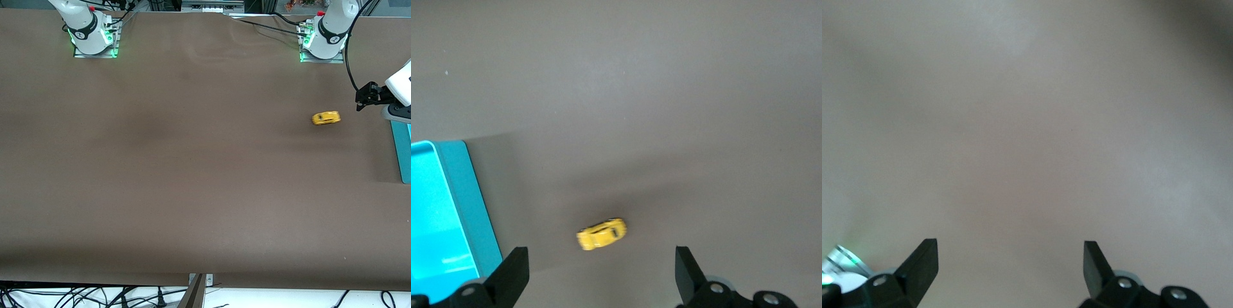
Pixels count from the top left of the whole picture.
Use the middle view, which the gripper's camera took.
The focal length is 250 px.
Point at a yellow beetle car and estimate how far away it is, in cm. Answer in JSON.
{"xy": [601, 235], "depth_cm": 53.1}
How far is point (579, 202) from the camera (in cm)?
56.4
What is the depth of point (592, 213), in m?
0.57
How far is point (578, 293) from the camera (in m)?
0.61
